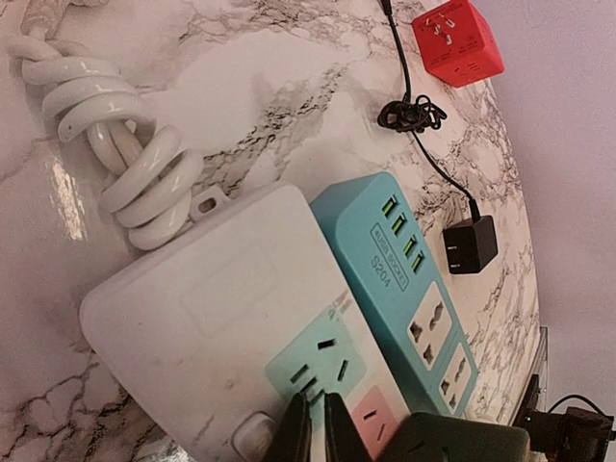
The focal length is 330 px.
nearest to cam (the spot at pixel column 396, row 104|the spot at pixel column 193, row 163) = the spot at pixel column 193, row 163
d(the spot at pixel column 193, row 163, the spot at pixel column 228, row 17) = 9.5 centimetres
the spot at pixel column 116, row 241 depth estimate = 9.2 centimetres
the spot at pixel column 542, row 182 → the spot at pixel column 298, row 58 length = 46.2 centimetres
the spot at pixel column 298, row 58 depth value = 15.2 centimetres
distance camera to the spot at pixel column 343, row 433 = 6.8 centimetres
